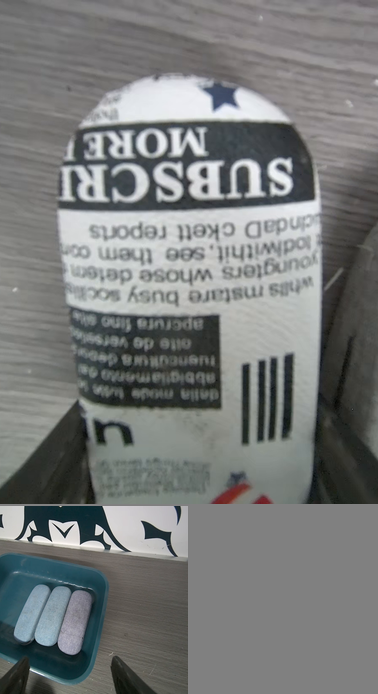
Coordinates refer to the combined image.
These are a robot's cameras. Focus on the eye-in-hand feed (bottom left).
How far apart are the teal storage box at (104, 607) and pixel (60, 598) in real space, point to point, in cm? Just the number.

11.6

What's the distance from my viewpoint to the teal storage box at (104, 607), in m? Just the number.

0.242

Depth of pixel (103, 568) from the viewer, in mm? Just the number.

380

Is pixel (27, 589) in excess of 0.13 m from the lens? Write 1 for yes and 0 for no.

1

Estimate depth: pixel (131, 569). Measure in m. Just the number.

0.384

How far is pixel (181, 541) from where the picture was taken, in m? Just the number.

0.389

